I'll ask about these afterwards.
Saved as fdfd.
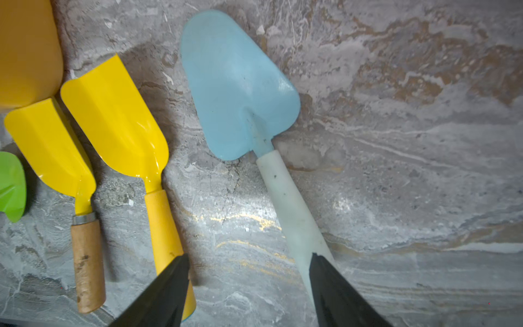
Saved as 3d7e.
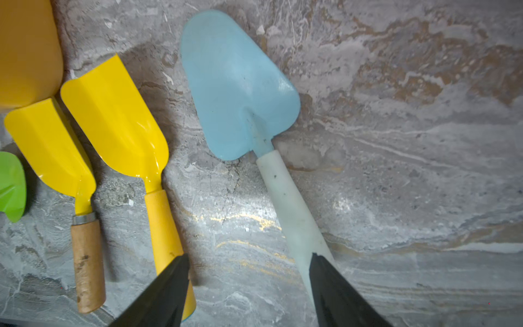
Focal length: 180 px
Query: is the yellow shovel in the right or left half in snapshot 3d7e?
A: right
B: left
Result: B
